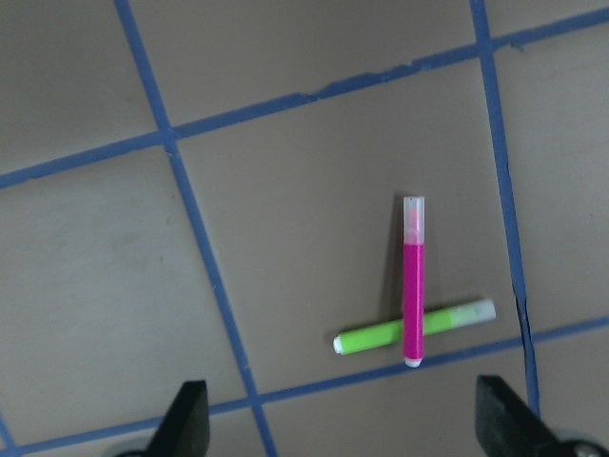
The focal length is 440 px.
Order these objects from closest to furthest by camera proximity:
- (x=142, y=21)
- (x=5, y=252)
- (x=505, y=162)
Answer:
(x=142, y=21), (x=505, y=162), (x=5, y=252)

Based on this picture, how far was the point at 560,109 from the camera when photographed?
32.4cm

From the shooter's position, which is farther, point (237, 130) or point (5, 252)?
point (5, 252)

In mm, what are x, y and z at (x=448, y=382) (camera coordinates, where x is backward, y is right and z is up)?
(-387, 124, -135)

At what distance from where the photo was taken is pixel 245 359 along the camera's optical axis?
1.262ft

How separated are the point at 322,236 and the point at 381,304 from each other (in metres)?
0.077

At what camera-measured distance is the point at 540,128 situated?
0.328 m

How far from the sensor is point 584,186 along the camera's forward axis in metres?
0.339

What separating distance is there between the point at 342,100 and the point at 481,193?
0.130 m

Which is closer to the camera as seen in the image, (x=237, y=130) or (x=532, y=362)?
(x=237, y=130)

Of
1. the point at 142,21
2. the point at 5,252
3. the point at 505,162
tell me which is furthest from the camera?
the point at 5,252

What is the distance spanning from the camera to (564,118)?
0.326 metres

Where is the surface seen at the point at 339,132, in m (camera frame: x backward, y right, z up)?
(-0.331, 0.024, 0.072)

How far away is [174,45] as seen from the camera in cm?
31.5

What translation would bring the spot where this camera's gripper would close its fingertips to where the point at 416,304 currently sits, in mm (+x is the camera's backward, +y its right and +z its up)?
(-181, 73, -1)

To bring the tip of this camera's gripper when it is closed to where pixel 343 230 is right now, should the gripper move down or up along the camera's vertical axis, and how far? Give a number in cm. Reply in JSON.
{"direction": "up", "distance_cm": 5.6}

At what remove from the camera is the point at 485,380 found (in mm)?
138

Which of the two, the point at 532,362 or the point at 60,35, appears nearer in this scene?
the point at 60,35

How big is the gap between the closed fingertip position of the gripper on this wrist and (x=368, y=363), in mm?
235

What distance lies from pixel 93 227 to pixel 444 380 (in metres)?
0.322

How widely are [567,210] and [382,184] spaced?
0.147m

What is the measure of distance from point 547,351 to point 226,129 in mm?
325

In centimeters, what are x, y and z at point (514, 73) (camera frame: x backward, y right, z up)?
(-31.8, 15.0, 11.1)

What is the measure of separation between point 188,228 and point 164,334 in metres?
0.099

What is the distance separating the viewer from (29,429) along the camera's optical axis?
1.339 ft

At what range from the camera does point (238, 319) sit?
1.227 ft

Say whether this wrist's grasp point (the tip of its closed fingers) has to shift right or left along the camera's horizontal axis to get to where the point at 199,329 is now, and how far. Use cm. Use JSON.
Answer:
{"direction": "left", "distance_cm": 10.3}
